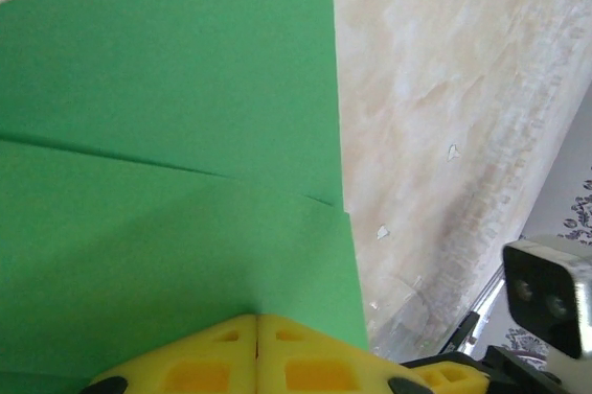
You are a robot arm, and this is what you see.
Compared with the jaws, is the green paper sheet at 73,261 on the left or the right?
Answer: Left.
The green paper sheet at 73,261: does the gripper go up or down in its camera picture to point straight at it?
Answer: Up.
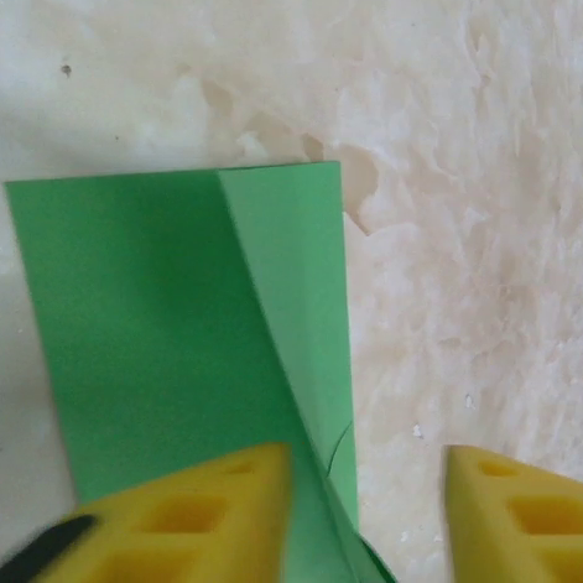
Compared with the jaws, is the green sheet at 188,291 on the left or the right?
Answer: Left.
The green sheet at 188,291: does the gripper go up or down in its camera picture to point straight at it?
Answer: Up.
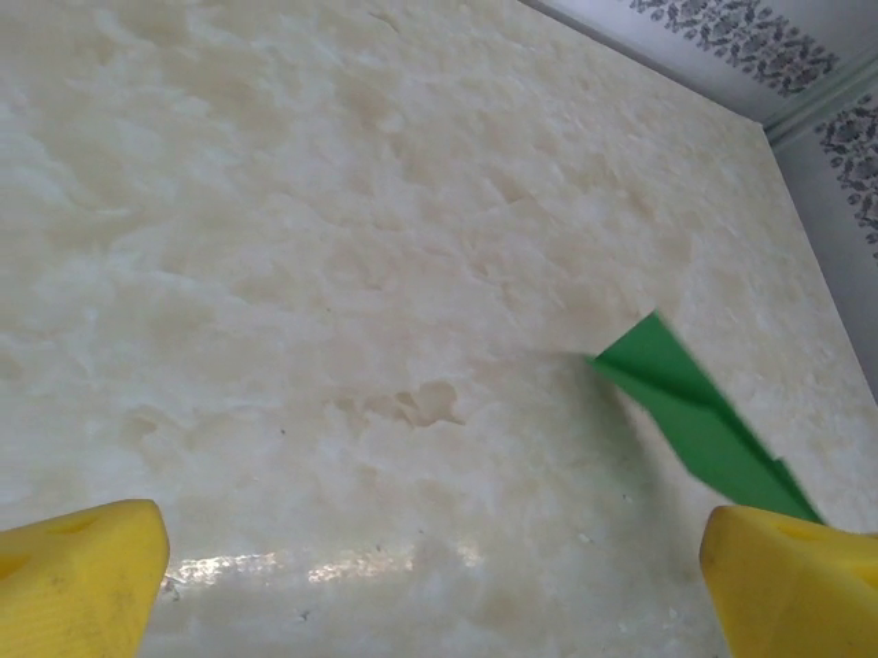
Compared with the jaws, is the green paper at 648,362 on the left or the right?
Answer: Right.
